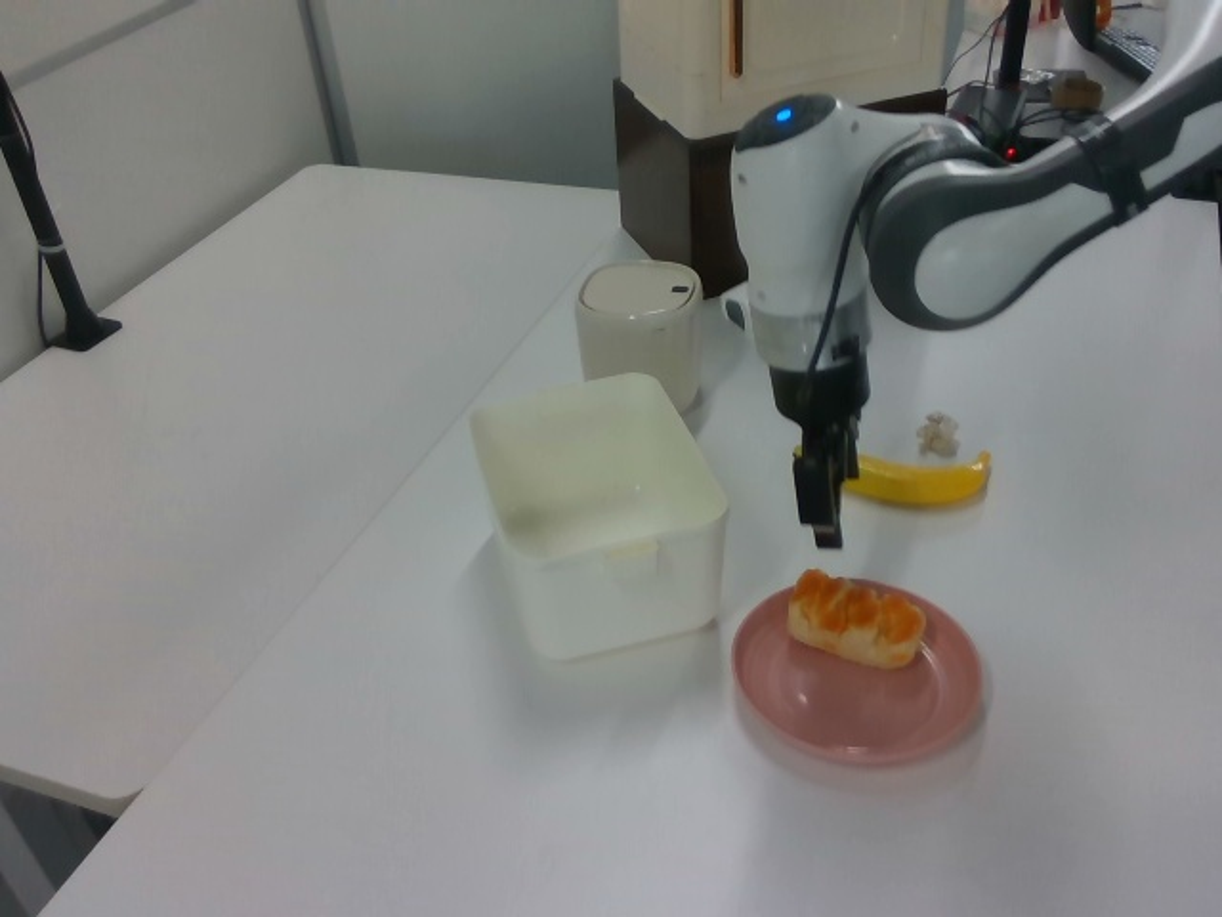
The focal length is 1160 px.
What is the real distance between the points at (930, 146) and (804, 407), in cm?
21.4
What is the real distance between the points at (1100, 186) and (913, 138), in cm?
13.2
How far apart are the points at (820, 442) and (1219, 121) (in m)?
0.345
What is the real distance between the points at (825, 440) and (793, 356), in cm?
8.2
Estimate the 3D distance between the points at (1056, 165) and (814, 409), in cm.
25.7
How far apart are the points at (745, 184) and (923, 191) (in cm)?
12.3
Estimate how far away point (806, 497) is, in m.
0.892
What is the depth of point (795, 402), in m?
0.883
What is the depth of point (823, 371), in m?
0.867
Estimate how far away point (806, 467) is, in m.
0.879
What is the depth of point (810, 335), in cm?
83.3
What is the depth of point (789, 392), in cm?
88.2
